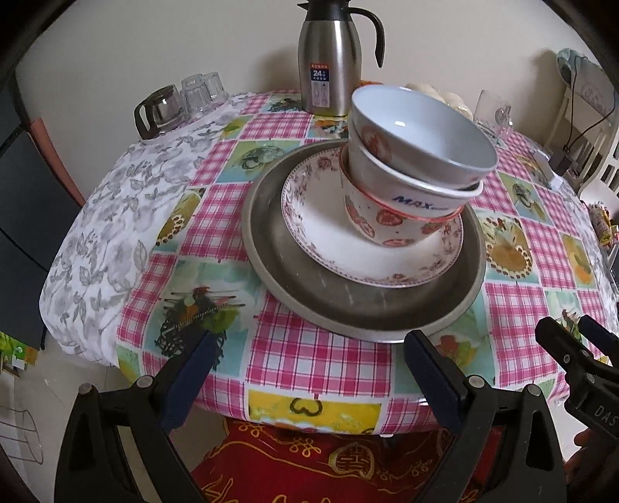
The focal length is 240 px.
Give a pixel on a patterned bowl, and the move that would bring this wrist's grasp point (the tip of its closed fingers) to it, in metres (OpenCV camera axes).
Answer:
[422,128], offset (0.098, -0.153, 0.032)

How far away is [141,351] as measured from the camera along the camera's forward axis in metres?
0.19

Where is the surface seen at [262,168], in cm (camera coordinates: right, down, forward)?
(-7.0, -14.7, 33.0)

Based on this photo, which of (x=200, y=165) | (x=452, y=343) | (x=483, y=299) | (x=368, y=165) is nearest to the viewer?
(x=368, y=165)

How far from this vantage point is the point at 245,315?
21.4 centimetres

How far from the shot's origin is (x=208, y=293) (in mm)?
230

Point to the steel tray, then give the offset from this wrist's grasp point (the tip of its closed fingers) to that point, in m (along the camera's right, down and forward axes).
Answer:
[309,294], offset (0.001, -0.013, 0.049)

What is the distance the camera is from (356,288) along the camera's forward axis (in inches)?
7.18

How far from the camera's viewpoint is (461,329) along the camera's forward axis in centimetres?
19.6

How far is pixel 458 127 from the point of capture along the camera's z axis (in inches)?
5.72

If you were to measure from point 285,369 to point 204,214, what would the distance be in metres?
0.22

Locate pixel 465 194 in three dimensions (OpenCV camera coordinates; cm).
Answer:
(10.2, -4.7, 12.5)

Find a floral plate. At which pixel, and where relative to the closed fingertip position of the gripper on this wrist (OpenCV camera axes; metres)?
(321, 248), offset (0.012, -0.050, 0.074)

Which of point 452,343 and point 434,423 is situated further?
point 452,343

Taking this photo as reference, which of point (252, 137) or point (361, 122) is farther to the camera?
point (252, 137)

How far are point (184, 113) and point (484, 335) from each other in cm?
68.9

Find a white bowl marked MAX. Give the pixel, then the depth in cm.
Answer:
[425,193], 12.8 cm

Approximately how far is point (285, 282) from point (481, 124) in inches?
22.69

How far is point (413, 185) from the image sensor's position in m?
0.12

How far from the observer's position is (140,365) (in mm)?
191

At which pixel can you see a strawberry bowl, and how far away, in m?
(387, 225), 0.170 m

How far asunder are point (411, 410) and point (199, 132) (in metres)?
0.59
